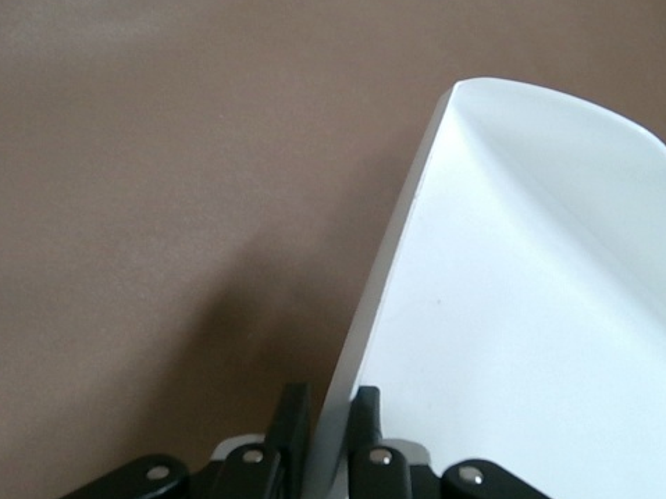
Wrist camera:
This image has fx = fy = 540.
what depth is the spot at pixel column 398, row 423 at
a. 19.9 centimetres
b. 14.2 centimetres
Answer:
a
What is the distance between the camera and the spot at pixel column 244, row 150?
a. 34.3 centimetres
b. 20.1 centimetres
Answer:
a
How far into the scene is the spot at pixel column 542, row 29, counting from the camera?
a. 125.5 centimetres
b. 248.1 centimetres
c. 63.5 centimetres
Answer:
c
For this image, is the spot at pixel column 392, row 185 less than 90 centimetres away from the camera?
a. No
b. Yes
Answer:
b
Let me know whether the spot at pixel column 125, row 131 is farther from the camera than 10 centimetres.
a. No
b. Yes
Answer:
b
